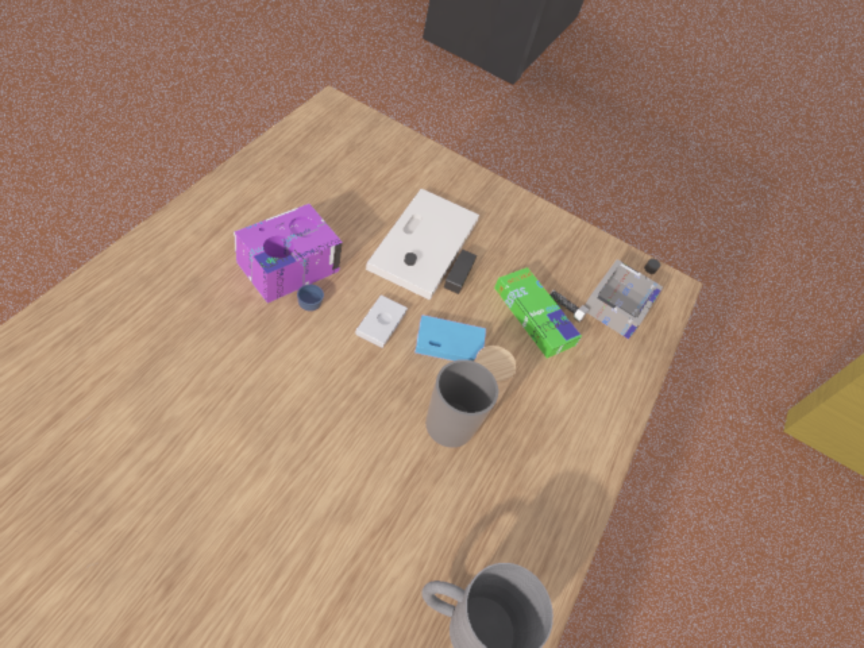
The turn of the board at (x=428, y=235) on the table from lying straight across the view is 66°.
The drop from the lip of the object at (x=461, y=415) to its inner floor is 75 mm.
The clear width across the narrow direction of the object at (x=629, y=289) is 56 mm.
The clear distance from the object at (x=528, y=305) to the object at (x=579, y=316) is 9 mm.
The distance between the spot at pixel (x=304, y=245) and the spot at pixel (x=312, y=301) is 67 mm.
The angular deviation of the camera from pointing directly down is 38°.
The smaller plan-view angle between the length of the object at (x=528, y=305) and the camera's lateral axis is 59°.
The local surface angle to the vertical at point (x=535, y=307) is 90°.
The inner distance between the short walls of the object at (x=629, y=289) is 69 mm.
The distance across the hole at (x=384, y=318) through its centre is 18 mm.
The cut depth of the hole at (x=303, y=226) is 5 mm.
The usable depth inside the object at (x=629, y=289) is 25 mm.
